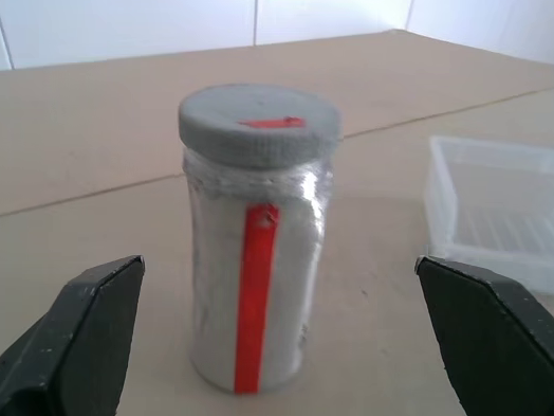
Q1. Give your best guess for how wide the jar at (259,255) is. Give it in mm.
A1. That'd be about 48 millimetres.

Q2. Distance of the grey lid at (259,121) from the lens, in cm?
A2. Depth: 12.7 centimetres.

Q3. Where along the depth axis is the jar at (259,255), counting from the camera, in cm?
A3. 14.4 centimetres.

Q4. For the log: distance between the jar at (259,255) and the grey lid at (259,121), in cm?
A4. About 4.5 centimetres apart.

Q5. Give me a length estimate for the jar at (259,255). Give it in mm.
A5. It's about 122 millimetres long.

